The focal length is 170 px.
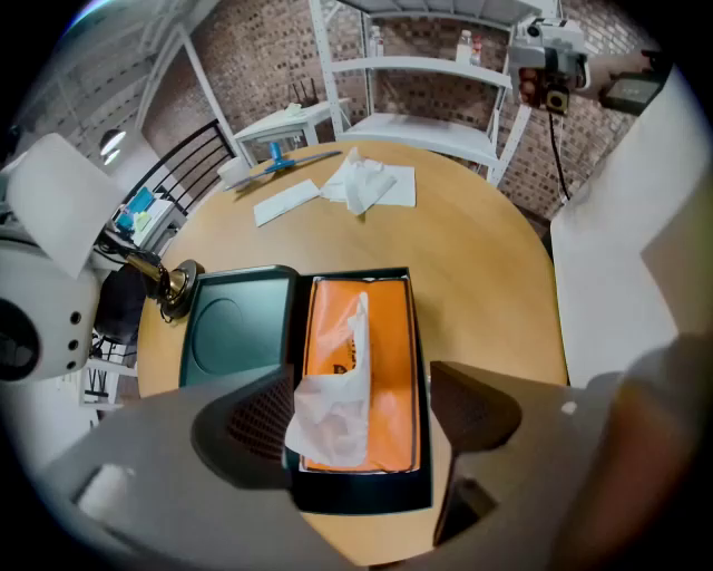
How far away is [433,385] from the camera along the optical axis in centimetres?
7.6

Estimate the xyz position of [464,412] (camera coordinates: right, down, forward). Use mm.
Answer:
(42, 52, 50)

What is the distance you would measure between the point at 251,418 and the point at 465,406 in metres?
0.078

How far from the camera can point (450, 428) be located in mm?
60

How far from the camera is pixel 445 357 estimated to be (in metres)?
0.177

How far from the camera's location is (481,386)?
44 millimetres

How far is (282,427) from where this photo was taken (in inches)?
2.53

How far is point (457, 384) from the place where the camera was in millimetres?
56

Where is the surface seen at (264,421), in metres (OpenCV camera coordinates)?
(-0.037, 0.054, 0.049)

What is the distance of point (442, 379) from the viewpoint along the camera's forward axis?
0.067 metres

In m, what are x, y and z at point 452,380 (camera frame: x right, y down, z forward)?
(0.040, 0.042, 0.059)

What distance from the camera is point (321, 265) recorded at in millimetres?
239

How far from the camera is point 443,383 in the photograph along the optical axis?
0.218 ft
